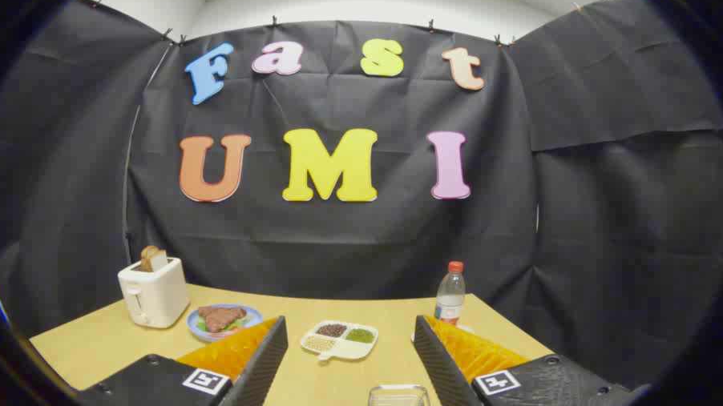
### Tell me if point x=462, y=66 is nearer to the camera than 450 millimeters. (Y/N)
N

### Tell me if point x=533, y=160 is nearer to the camera than 2000 millimeters. (Y/N)
Y

### Tell me if point x=257, y=255 is nearer to the camera than 2000 millimeters. (Y/N)
Y

### Tell me if point x=396, y=22 is nearer to the camera than 600 millimeters. (Y/N)
N

### Tell me if point x=421, y=162 is nearer to the camera than 2000 millimeters. (Y/N)
Y

### Tell me if point x=329, y=307 is nearer to the camera than 530 millimeters. (Y/N)
N

